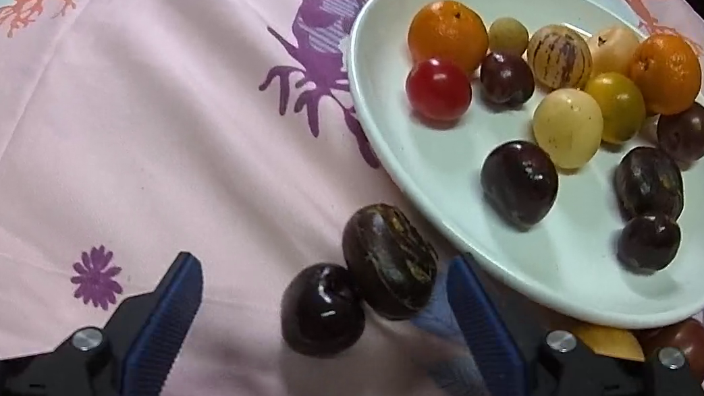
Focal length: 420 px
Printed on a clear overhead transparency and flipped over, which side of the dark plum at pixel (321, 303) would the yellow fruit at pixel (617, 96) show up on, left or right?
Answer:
left
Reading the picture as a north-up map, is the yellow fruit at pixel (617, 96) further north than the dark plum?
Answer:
yes
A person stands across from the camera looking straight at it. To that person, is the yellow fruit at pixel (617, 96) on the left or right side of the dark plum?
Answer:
left
